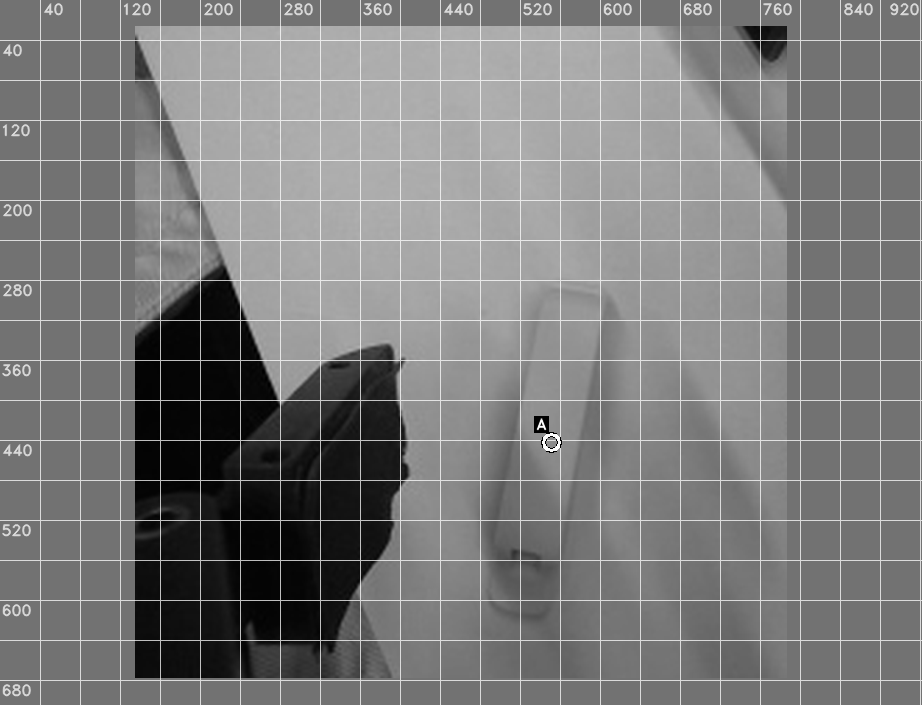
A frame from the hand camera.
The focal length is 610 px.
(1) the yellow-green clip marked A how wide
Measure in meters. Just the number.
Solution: 0.013
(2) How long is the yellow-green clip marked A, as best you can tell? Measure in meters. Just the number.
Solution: 0.067
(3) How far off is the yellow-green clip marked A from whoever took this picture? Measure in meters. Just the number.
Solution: 0.117
